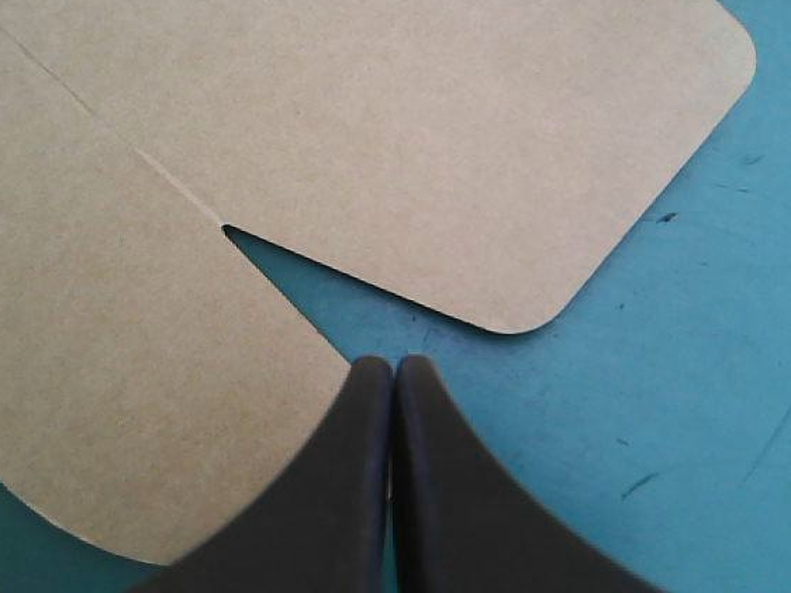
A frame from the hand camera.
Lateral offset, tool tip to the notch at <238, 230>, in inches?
1.9 in left
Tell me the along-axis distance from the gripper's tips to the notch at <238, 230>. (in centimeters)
10.6 cm
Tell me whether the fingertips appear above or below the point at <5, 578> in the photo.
above
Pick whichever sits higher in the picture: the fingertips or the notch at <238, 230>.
the notch at <238, 230>
